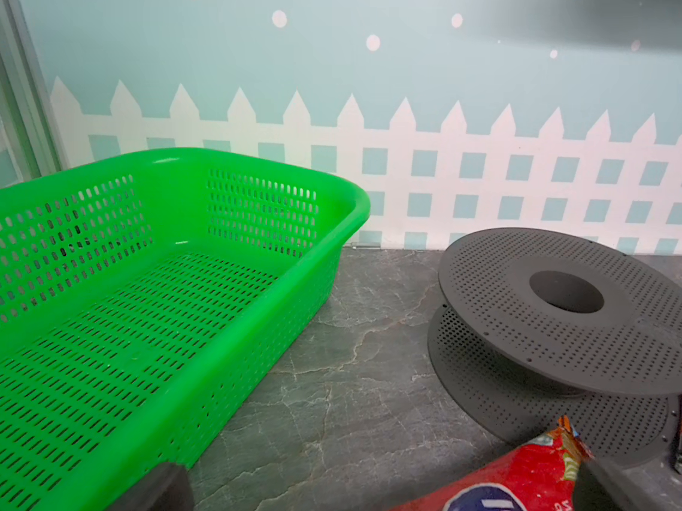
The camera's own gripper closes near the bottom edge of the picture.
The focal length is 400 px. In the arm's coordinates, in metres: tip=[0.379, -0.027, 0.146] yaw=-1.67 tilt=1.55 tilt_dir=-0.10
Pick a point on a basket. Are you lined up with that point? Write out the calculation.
Basket: at (355, 203)
Spot straight below the gripper: below the image
Gap right in the image ≈ -0.015 m
Gap up in the image ≈ 0.273 m
Image right, in the arm's axes = (cos(yaw), sin(yaw)) = (cos(-1.67), sin(-1.67)) = (-0.099, -0.995)
Image up, in the arm's axes = (-sin(yaw), cos(yaw)) = (0.995, -0.099)
Move = gap right * image right + gap up * image up = -0.015 * (-0.099, -0.995) + 0.273 * (0.995, -0.099) = (0.273, -0.012) m
Target = tip + move = (0.379, -0.027) + (0.273, -0.012) = (0.652, -0.039) m
Distance to move = sqrt(0.273^2 + (-0.012)^2) = 0.273 m
Lined up (within 0.02 m)? 0.273 >= 0.02, so no
